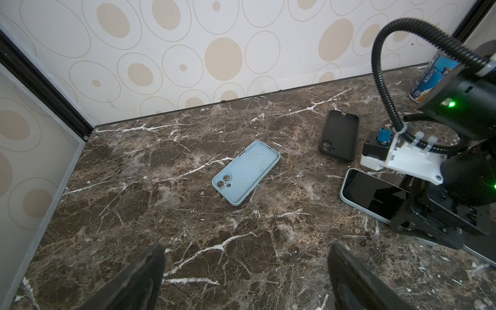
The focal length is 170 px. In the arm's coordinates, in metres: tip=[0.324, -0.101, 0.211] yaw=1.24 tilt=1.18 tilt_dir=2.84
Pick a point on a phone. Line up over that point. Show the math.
Phone: pixel (372, 195)
Spot straight below the gripper: (252, 293)
Gap right in the image ≈ 0.222 m
Gap up in the image ≈ 0.129 m
Image right, in the arm's axes = (cos(yaw), sin(yaw)) = (cos(1.24), sin(1.24)) = (0.325, 0.946)
Image up, in the arm's axes = (-sin(yaw), cos(yaw)) = (-0.946, 0.325)
Move = gap right × image right + gap up × image up = 0.222 × (0.325, 0.946) + 0.129 × (-0.946, 0.325) = (-0.050, 0.252) m
Goal = tip + move = (0.324, -0.101) + (-0.050, 0.252) = (0.274, 0.151) m
Distance to move = √((-0.050)² + 0.252²) = 0.257 m
Lined up already (within 0.02 m)? 0.257 ≥ 0.02, so no
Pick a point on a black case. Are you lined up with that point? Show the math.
Black case: pixel (339, 136)
Spot straight below the gripper: (252, 293)
Gap right in the image ≈ 0.214 m
Gap up in the image ≈ 0.274 m
Image right, in the arm's axes = (cos(yaw), sin(yaw)) = (cos(1.24), sin(1.24)) = (0.325, 0.946)
Image up, in the arm's axes = (-sin(yaw), cos(yaw)) = (-0.946, 0.325)
Move = gap right × image right + gap up × image up = 0.214 × (0.325, 0.946) + 0.274 × (-0.946, 0.325) = (-0.190, 0.291) m
Goal = tip + move = (0.324, -0.101) + (-0.190, 0.291) = (0.134, 0.190) m
Distance to move = √((-0.190)² + 0.291²) = 0.348 m
Lined up (within 0.02 m)? 0.348 ≥ 0.02, so no
